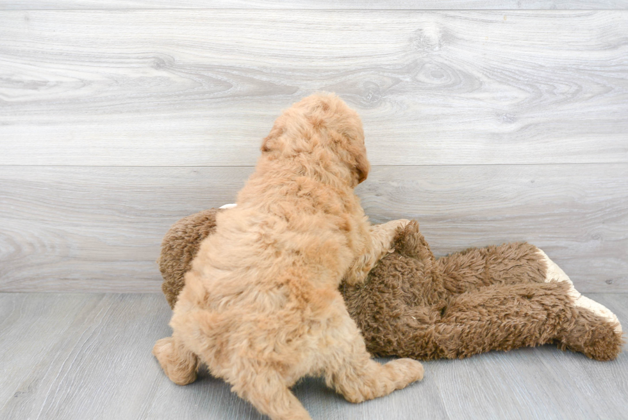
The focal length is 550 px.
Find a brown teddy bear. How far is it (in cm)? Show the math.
Location: (446, 297)
Edges: (161, 256), (619, 323)
Span in the image = sqrt((619 - 161)**2 + (323 - 256)**2) = 463 px
Real span ~ 52.0 cm
Distance from the camera = focal length * real span / span in the image = 550 * 52.0 / 463 = 61.8 cm
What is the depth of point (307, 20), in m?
0.66
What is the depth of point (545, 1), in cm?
65.1
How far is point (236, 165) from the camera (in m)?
0.69
